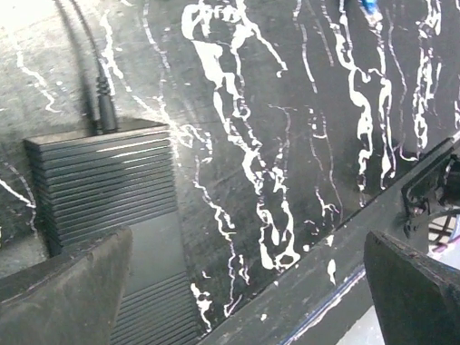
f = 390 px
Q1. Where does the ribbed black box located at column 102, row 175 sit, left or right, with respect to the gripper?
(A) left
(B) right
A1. A

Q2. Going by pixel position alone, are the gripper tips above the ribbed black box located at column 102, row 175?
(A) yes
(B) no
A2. B

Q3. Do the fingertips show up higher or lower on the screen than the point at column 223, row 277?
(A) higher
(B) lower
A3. A

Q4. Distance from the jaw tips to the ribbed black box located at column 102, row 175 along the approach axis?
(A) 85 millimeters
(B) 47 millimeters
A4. B

